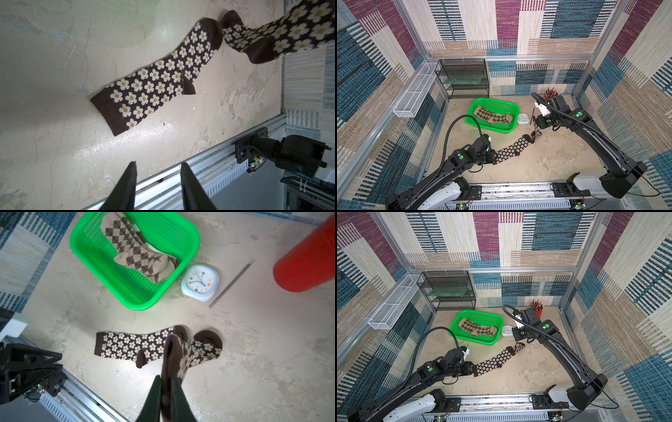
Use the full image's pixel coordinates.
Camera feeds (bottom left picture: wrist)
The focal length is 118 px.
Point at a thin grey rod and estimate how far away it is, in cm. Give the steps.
Position in the image: (232, 283)
Endpoints: (209, 307), (254, 258)
Span in the image = sqrt((254 - 209)**2 + (307 - 258)**2) = 67 px
Real span ~ 19.2 cm
Distance from the camera = focal length * real span / span in the image = 118 * 19.2 / 67 = 33.8 cm
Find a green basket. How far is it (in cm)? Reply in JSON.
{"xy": [138, 306], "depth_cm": 29.7}
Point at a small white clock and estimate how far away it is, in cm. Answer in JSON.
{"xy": [200, 282], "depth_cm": 34.5}
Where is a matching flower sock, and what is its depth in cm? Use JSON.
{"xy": [199, 352], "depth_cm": 32.3}
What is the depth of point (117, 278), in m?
0.42
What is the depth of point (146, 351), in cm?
37.4
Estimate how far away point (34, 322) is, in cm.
48.1
